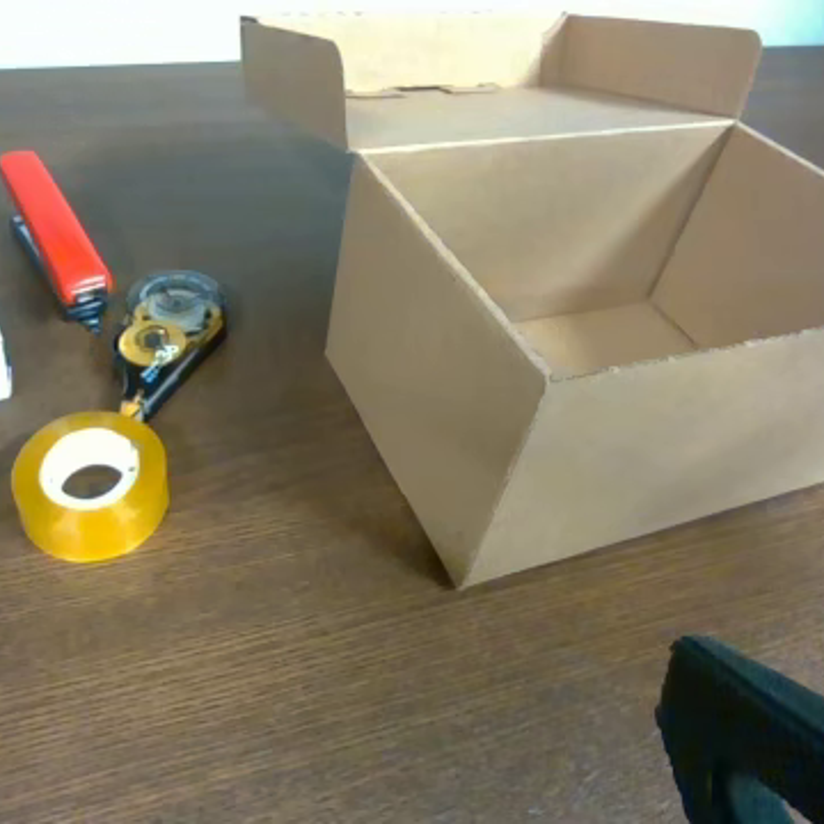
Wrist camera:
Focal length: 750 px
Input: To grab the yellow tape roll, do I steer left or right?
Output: left
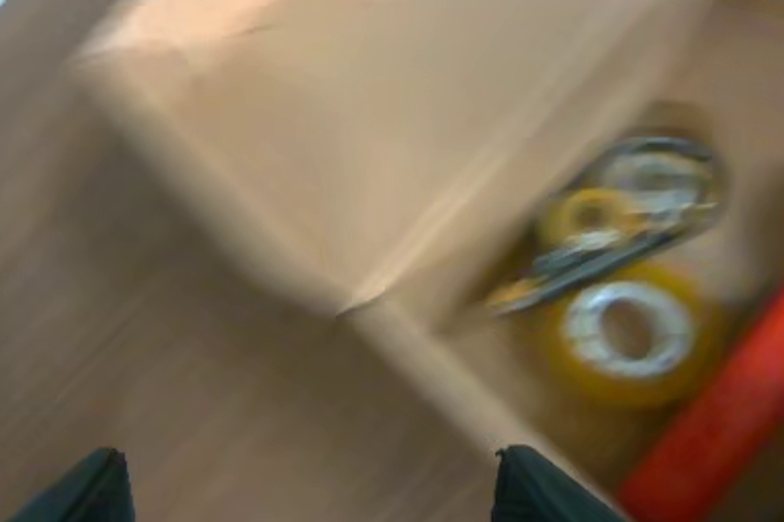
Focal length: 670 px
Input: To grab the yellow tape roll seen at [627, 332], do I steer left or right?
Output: right
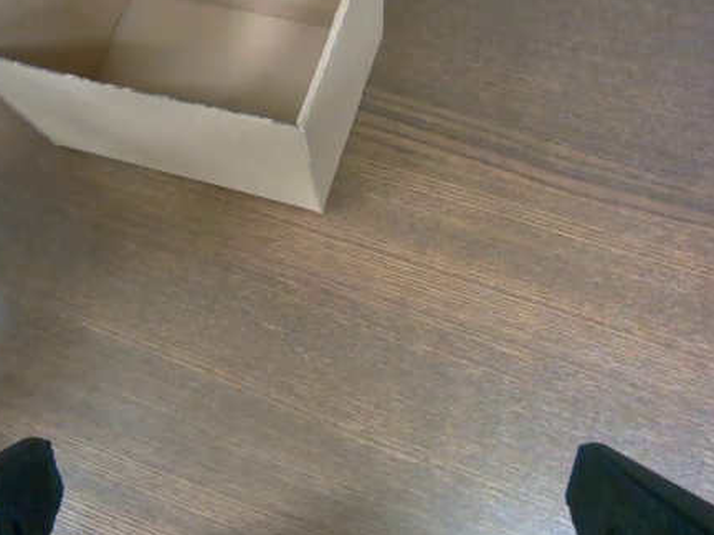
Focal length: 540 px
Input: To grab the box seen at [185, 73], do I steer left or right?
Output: left
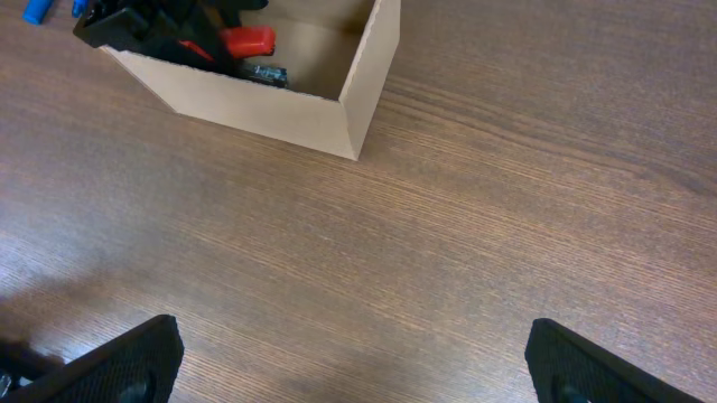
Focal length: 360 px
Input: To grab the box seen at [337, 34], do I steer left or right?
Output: left
